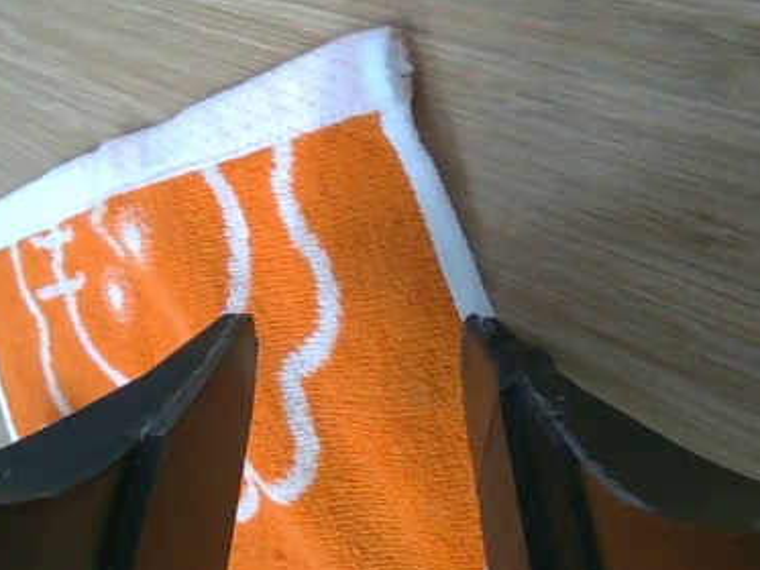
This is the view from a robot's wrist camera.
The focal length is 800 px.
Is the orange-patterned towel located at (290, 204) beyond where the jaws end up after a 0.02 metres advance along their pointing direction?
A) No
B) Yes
B
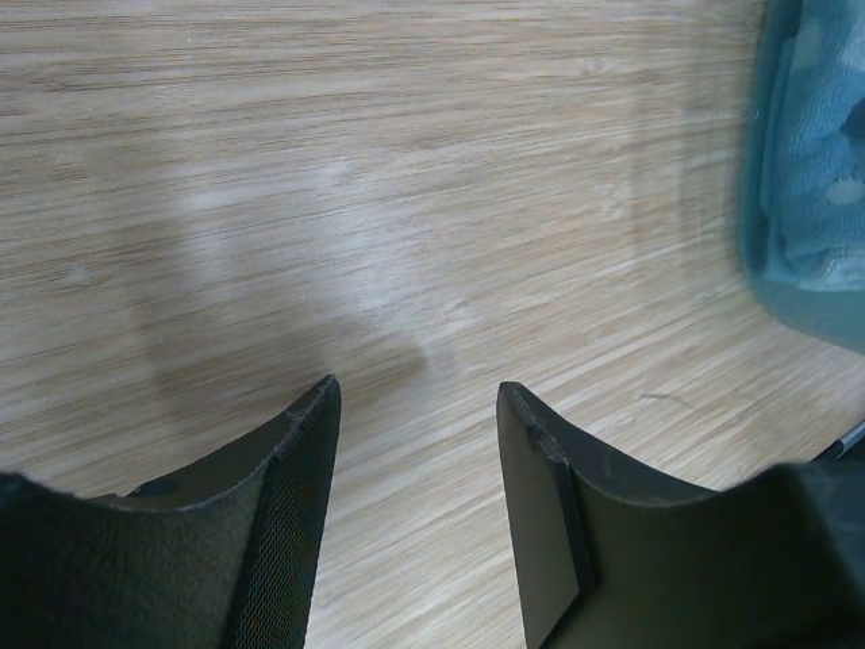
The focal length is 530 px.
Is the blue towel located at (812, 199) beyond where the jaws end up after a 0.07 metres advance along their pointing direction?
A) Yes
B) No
A
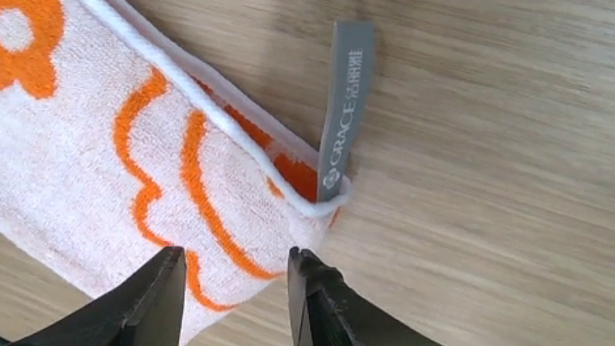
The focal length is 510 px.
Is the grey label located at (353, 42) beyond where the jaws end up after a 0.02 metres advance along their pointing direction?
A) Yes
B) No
A
